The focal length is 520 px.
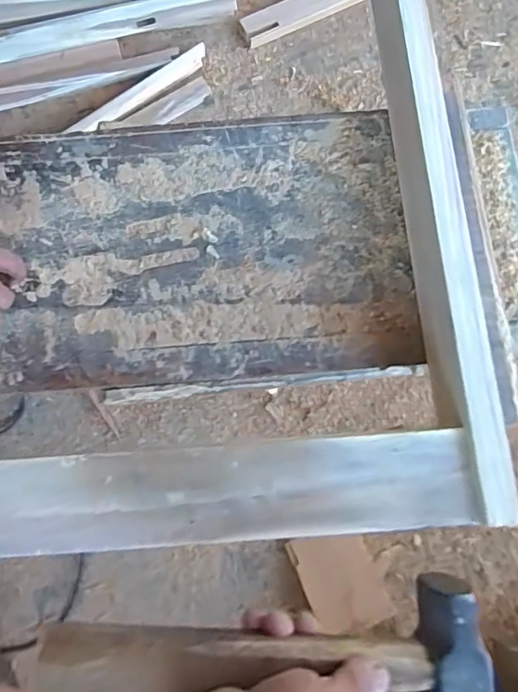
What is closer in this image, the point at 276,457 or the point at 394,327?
the point at 276,457

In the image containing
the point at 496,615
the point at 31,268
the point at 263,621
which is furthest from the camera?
the point at 496,615

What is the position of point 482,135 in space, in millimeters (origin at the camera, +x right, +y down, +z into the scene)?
(233, -224, 527)

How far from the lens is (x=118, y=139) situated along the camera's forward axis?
48.5 centimetres

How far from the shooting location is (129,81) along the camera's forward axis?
0.928m

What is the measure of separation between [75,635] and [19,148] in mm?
409

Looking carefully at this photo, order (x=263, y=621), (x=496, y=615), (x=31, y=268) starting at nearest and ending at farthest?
(x=263, y=621), (x=31, y=268), (x=496, y=615)

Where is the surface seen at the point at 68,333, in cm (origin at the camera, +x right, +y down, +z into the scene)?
(-18.3, -1.8, 49.0)

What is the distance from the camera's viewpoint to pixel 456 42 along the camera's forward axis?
1024 millimetres

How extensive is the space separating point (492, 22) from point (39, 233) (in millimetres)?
1084

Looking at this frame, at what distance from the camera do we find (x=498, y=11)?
103.1 cm

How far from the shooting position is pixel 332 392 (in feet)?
3.298

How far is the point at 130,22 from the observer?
89.7cm

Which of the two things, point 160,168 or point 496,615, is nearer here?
point 160,168

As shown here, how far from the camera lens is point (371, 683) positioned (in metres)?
0.422

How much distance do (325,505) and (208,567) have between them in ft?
1.932

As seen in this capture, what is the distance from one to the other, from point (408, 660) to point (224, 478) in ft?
0.547

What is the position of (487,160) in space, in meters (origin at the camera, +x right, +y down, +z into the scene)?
(0.234, -0.197, 0.527)

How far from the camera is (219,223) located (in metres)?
0.502

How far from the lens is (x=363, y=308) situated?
0.519m

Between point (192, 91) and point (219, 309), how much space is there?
2.202 ft

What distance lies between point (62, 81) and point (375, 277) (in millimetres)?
783
